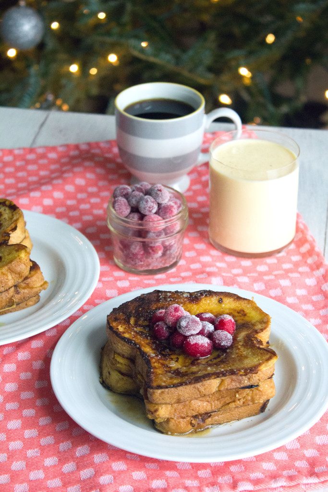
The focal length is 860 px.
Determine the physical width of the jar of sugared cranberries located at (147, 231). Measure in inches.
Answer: 2.6in
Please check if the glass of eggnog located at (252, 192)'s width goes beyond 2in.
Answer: Yes
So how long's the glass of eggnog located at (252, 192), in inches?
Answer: 4.2in
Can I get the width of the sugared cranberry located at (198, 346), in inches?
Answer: 0.6in
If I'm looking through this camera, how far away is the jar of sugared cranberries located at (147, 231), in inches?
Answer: 27.7in
